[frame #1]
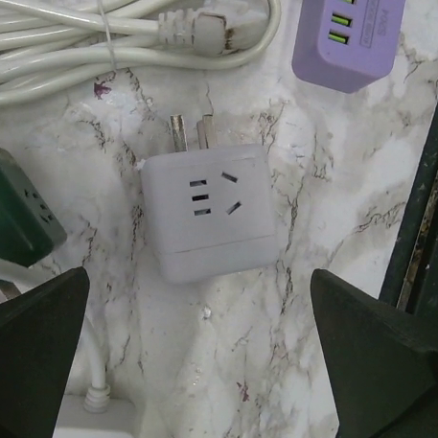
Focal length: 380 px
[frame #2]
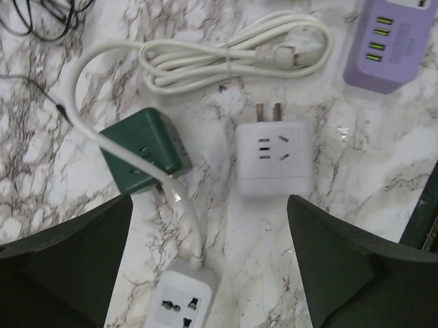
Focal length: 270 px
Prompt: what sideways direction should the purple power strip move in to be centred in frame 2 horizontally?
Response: left

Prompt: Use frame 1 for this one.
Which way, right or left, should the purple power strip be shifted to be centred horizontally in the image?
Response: left

